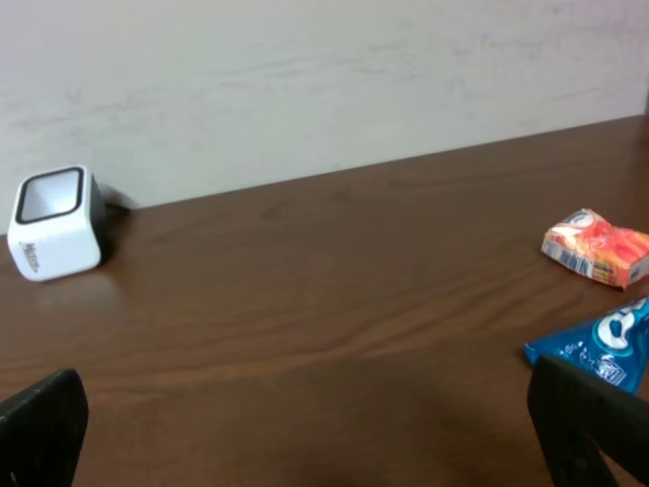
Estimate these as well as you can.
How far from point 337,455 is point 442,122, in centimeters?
47.6 cm

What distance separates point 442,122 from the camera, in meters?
0.604 m

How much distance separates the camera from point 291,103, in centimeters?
55.9 cm

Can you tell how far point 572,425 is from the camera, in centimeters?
8.0 cm

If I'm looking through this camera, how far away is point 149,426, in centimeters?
28.9 cm

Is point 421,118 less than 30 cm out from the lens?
no

